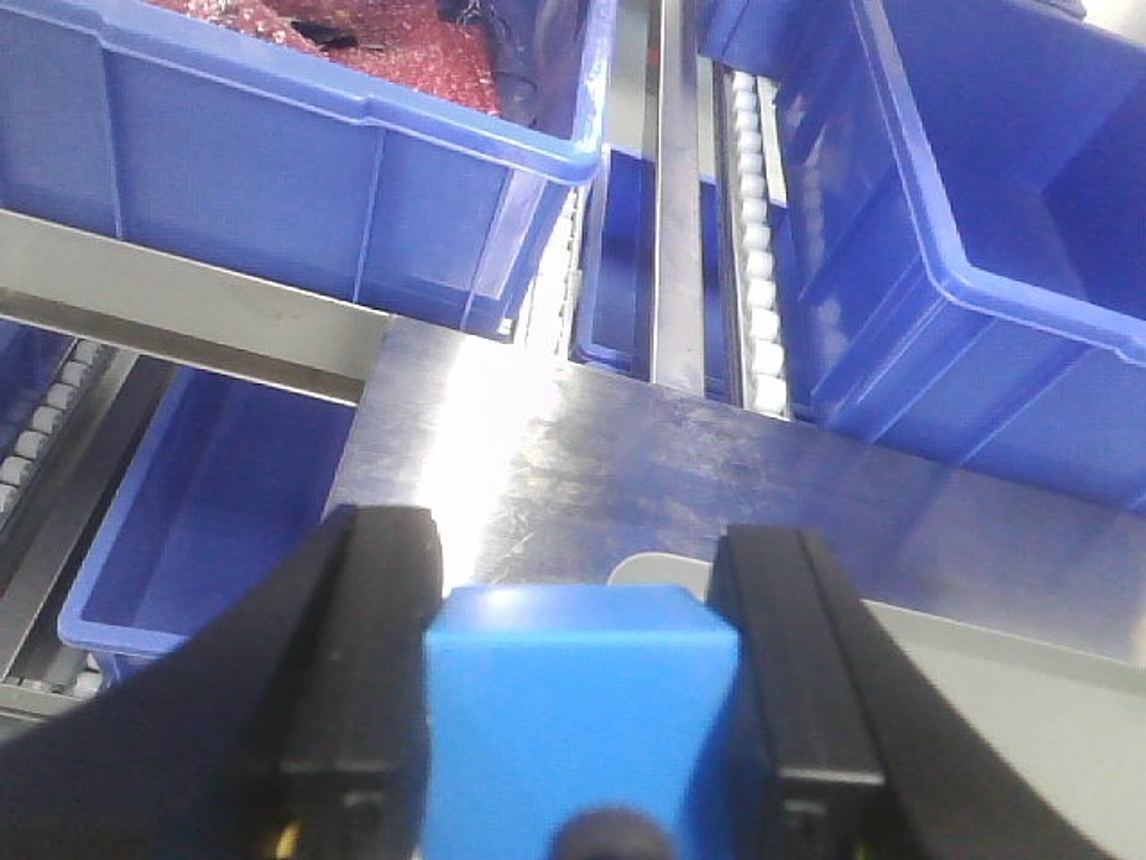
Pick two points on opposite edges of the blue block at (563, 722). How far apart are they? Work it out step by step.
Physical size: about 3.0 cm
Edge pixels: (431, 720), (716, 726)
Size in pixels = sqrt((716 - 431)^2 + (726 - 720)^2) = 285 px
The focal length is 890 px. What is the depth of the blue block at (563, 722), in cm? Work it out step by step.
Depth = focal length * physical size / size in pixels = 890 * 3.0 / 285 = 9.4 cm
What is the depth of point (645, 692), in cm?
9.2
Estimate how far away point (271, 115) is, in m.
0.436
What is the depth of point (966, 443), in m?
0.577
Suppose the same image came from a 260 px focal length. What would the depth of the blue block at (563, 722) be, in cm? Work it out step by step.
Depth = focal length * physical size / size in pixels = 260 * 3.0 / 285 = 2.7 cm
